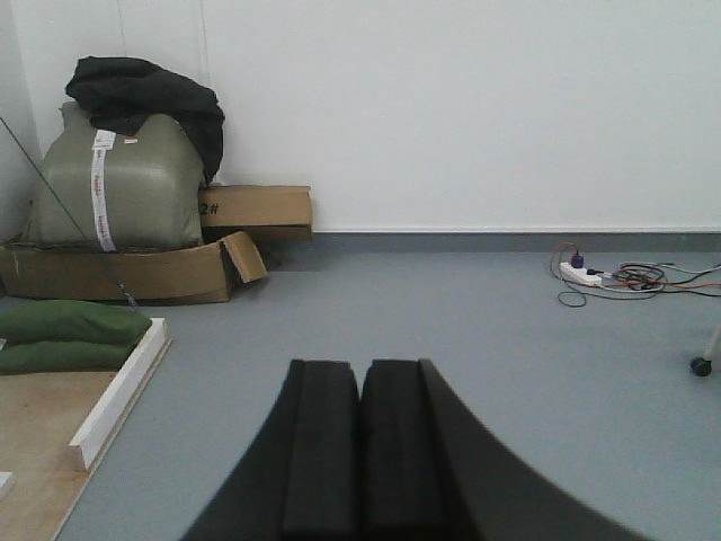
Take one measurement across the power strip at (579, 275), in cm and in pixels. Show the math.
Real size ~ 17.8 cm
Endpoints: (559, 269), (600, 282)
Apparent size = sqrt((600 - 559)**2 + (282 - 269)**2) = 43 px
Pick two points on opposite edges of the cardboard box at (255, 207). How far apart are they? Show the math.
Real size ~ 23.4 cm
Endpoints: (255, 186), (255, 239)
Apparent size = 239 - 186 = 53 px
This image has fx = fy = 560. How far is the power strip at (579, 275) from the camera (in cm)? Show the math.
Depth = focal length * real size / apparent size = 560 * 17.8 / 43 = 231.8 cm
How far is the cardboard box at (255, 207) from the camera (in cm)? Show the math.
Depth = focal length * real size / apparent size = 560 * 23.4 / 53 = 247.2 cm
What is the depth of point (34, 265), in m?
2.12
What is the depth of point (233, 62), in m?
2.43
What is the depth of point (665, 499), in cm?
128.4
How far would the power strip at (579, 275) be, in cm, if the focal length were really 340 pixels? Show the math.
Depth = focal length * real size / apparent size = 340 * 17.8 / 43 = 140.7 cm
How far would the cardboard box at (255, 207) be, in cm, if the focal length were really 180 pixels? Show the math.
Depth = focal length * real size / apparent size = 180 * 23.4 / 53 = 79.5 cm
